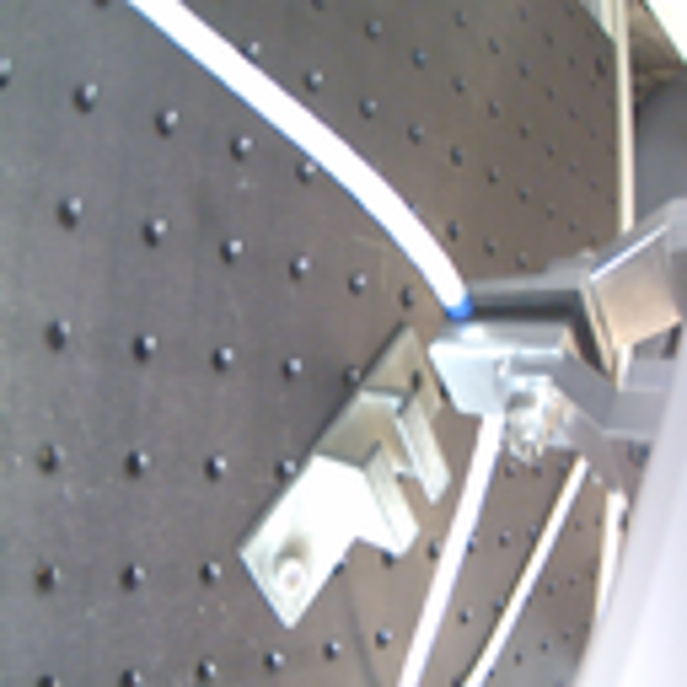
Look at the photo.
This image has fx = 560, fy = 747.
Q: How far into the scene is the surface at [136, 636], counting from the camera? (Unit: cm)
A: 15
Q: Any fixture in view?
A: Yes
